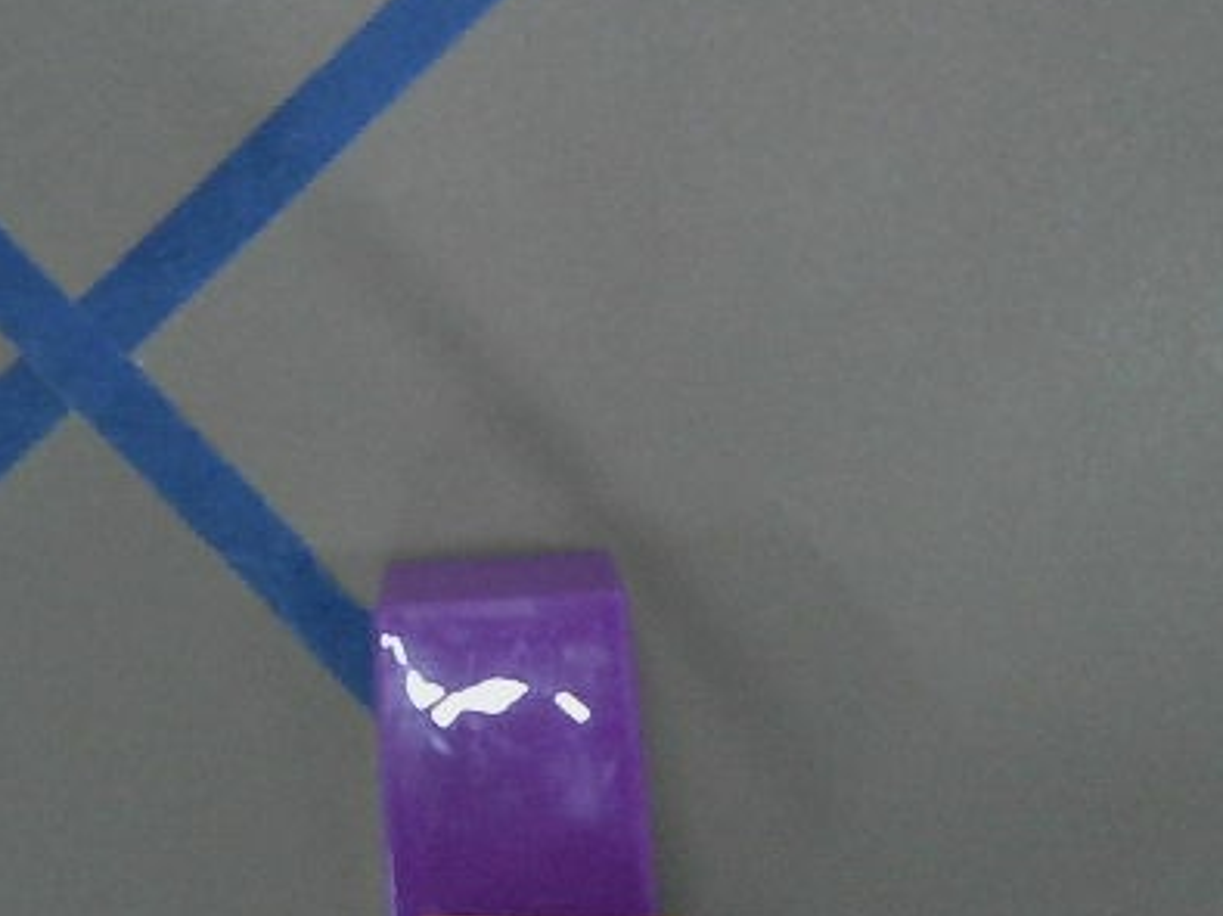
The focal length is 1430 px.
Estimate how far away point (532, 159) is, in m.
0.187
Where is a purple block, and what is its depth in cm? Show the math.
Location: (513, 780)
Endpoints: (384, 783), (644, 763)
Apparent size = √((644 - 384)² + (783 - 763)²) = 261 px
Real size ≈ 3.1 cm
Distance = focal length · real size / apparent size = 1430 · 3.1 / 261 = 17.0 cm
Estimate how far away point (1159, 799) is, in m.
0.193
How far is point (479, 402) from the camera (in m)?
0.190
